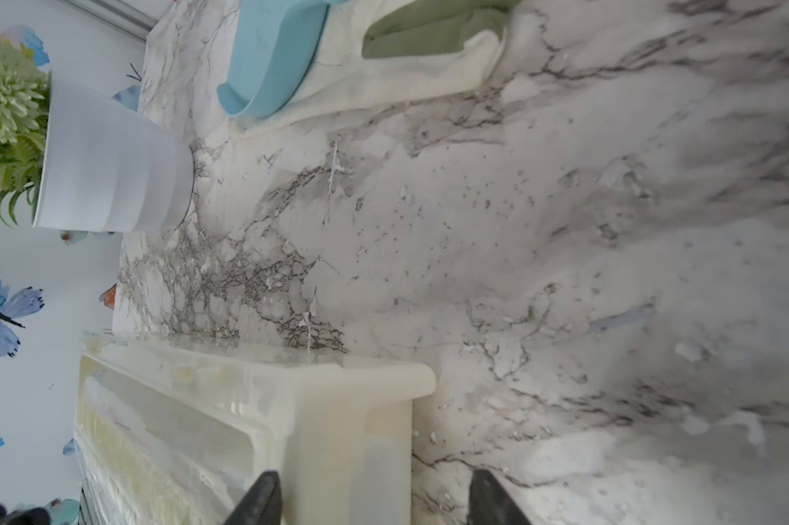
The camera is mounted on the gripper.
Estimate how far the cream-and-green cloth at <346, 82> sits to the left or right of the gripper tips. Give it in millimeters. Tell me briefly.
12 mm left, roughly.
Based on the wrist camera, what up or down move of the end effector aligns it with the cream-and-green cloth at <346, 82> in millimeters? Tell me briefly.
94 mm up.
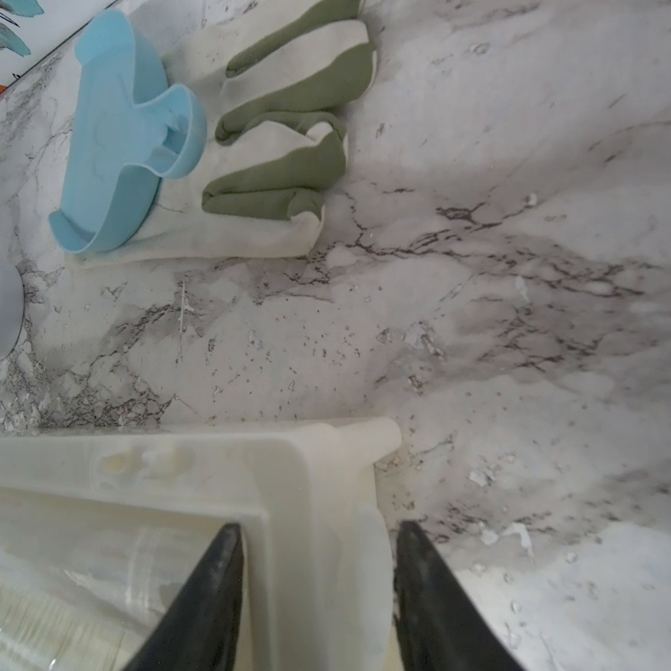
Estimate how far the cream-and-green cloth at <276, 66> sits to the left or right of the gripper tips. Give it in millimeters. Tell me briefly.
19 mm left, roughly.
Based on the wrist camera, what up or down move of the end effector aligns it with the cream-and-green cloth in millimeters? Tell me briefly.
115 mm up.
